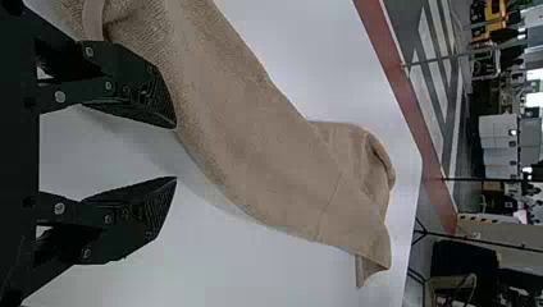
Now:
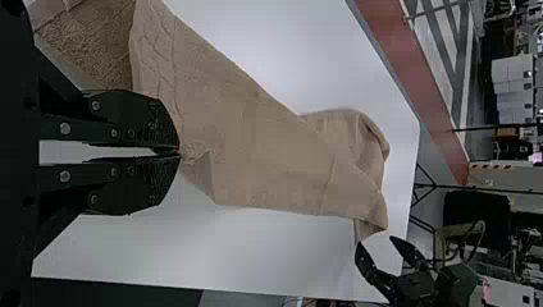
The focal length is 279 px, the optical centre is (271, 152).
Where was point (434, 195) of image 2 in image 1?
[423, 243]
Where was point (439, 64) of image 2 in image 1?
[432, 113]
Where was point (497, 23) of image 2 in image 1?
[484, 83]
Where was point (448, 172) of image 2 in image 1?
[438, 220]
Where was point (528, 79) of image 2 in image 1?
[512, 137]
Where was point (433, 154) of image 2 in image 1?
[423, 200]
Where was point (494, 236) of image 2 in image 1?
[482, 293]
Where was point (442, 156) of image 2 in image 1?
[432, 204]
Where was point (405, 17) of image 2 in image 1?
[402, 64]
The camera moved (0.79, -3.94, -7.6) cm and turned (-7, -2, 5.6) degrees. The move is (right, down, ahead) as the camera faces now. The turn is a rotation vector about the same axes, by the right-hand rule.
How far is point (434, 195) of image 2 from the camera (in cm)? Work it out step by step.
Same point in image 1: (423, 243)
Lens distortion: small
With the camera's turn undone = (423, 243) rotated by (7, 2, -5.6) degrees = (438, 193)
Disparity in x = 438 - 434 = 4 px, too small to triangulate
Depth by eye ≈ 418.6 cm
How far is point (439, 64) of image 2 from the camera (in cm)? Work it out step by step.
Same point in image 1: (432, 113)
Lens distortion: small
With the camera's turn undone = (432, 113) rotated by (7, 2, -5.6) degrees = (444, 59)
Disparity in x = 444 - 439 = 5 px, too small to triangulate
Depth by eye ≈ 434.7 cm
